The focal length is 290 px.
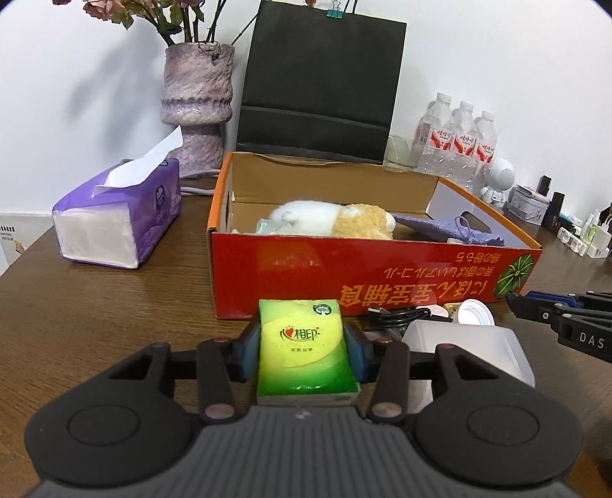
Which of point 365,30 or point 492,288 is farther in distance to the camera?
point 365,30

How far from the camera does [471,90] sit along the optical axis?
0.490 meters

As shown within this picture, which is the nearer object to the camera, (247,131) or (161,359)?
(161,359)

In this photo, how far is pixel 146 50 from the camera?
0.418 metres

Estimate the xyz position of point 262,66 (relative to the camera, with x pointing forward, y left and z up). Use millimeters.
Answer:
(379, 67, 303)

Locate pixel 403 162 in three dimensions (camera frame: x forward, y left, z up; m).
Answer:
(0.527, -0.198, 0.190)

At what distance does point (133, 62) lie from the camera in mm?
427

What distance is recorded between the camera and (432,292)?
0.721 ft

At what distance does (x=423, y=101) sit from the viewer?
0.513 metres

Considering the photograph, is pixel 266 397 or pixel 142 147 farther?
pixel 142 147

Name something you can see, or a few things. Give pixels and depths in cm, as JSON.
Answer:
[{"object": "red cardboard box", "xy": [344, 268], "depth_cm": 18.6}, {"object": "white-and-tan plush toy", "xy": [337, 220], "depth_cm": 25.0}, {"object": "black paper bag", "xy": [317, 88], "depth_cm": 40.6}, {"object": "purple tissue box", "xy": [114, 222], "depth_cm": 20.2}, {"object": "purple knit pouch", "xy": [448, 230], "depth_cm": 26.8}, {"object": "green tissue pack", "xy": [302, 356], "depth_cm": 13.2}]

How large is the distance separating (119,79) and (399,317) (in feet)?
2.267

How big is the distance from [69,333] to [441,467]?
234 millimetres

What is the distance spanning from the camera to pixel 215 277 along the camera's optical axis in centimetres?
17.5

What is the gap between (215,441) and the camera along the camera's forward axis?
4.8 cm

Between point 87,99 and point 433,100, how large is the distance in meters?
0.795

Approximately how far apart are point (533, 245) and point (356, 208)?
0.683 feet

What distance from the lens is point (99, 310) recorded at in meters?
0.182
